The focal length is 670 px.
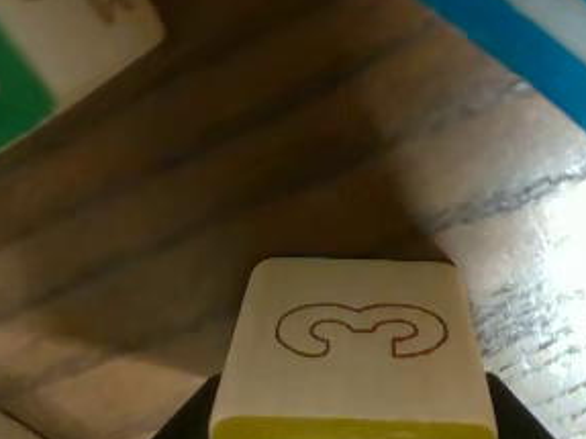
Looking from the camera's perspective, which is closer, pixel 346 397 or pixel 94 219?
pixel 346 397

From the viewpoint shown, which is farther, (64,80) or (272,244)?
(272,244)

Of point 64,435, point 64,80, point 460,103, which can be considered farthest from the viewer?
point 64,435

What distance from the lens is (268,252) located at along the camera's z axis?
0.312 ft

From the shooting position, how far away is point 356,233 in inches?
3.62

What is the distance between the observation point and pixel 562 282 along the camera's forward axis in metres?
0.092

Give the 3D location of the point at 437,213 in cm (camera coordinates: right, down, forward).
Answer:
(2.0, -0.1, 8.9)

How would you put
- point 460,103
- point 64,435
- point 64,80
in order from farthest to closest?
1. point 64,435
2. point 460,103
3. point 64,80

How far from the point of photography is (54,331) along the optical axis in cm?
10.7

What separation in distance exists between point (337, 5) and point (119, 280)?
0.169 ft

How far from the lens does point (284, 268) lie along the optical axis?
92mm

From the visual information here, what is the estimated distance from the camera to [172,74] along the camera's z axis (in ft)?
0.278

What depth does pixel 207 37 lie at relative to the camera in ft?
0.269

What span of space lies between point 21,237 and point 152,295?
2.0 cm

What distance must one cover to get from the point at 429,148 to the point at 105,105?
0.140ft

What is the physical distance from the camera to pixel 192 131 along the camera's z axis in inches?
3.47

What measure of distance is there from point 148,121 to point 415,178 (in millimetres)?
36

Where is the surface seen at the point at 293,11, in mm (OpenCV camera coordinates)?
(0, -25, 79)

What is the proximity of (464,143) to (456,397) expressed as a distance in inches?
1.24

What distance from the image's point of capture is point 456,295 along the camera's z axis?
8.6 centimetres

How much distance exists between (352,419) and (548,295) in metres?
0.038

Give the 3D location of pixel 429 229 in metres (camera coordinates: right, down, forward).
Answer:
(0.019, 0.001, 0.090)

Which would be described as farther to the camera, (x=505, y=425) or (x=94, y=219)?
(x=94, y=219)
